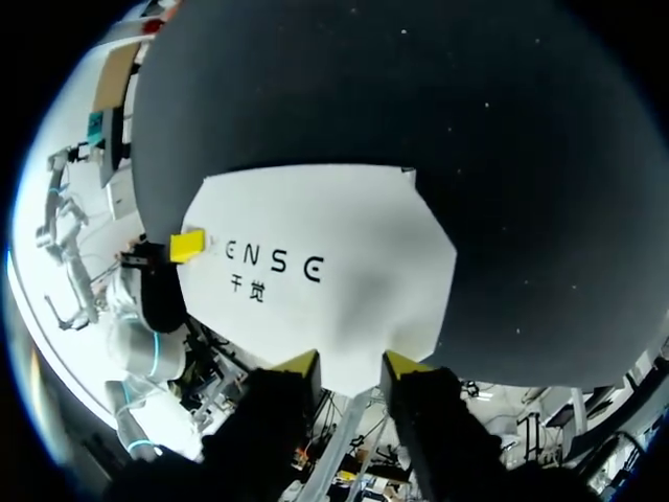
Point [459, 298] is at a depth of 0.18 m.
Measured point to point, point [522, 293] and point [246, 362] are 3.15 m apart.
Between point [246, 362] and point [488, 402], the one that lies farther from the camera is point [246, 362].
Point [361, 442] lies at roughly 2.38 m from the camera.
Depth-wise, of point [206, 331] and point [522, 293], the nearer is point [522, 293].
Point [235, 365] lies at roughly 2.59 m from the camera.
